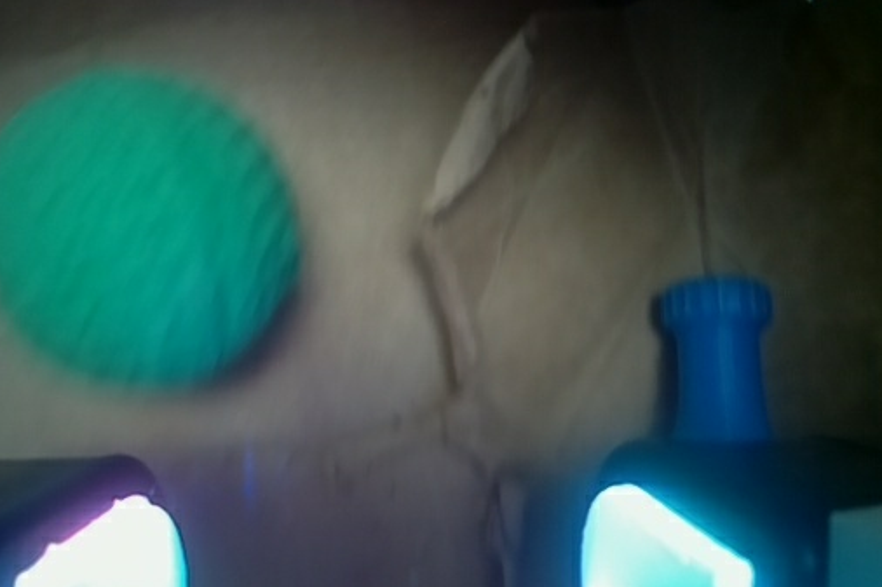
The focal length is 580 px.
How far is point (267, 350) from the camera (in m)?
0.096
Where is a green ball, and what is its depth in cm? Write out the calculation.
Location: (136, 237)
Endpoints: (27, 337), (243, 121)
Apparent span = sqrt((243 - 27)^2 + (337 - 121)^2) = 305 px
Physical span ≈ 5.0 cm
Depth = focal length * physical span / apparent span = 580 * 5.0 / 305 = 9.5 cm
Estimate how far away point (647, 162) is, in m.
0.104
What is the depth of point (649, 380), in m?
0.103
